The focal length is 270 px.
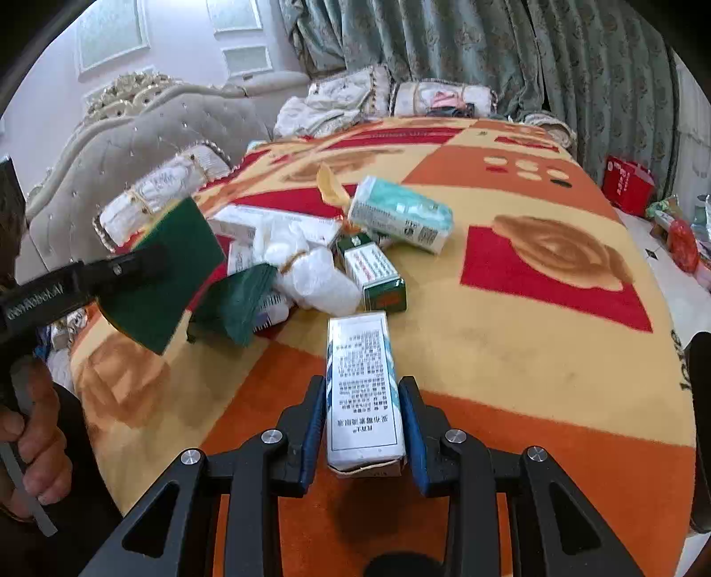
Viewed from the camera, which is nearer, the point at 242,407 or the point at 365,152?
the point at 242,407

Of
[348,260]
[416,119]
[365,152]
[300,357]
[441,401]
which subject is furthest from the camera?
[416,119]

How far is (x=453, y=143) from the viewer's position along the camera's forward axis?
0.462 m

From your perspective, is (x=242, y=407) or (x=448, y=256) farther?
(x=448, y=256)

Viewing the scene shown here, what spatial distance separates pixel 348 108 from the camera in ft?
4.635

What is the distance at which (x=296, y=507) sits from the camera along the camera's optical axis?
0.322 feet

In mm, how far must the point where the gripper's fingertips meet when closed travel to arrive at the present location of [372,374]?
26

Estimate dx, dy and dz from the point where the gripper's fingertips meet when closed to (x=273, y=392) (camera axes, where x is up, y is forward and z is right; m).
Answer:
(-0.006, 0.015, -0.048)

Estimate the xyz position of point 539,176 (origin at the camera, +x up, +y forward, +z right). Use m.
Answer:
(0.206, 0.300, 0.269)

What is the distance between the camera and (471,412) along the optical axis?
116mm

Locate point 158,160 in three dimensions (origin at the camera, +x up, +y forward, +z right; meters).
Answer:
(0.685, 0.822, -0.871)

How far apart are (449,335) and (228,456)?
12.6 centimetres

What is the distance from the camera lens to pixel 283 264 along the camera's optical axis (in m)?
0.159

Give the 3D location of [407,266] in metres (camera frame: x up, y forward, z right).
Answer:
(0.037, 0.199, 0.038)

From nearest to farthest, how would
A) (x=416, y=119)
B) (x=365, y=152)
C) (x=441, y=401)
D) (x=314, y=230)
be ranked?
(x=441, y=401) < (x=314, y=230) < (x=365, y=152) < (x=416, y=119)

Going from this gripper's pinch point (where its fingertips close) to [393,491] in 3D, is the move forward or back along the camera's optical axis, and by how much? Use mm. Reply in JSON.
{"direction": "back", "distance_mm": 31}

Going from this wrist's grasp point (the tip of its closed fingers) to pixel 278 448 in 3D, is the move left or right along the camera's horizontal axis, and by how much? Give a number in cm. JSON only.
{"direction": "left", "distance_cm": 2.4}

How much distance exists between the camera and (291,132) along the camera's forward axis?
1.237 m

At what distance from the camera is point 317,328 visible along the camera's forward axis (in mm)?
173

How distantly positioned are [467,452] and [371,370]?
5.3 centimetres

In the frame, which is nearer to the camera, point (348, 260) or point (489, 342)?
point (489, 342)

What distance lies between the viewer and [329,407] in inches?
3.91

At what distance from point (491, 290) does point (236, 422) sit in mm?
176

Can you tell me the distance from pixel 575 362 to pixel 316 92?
2.282 m

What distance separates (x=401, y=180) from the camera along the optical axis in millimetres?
329

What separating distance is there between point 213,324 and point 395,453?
0.131 m

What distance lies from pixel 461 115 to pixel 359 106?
741 millimetres
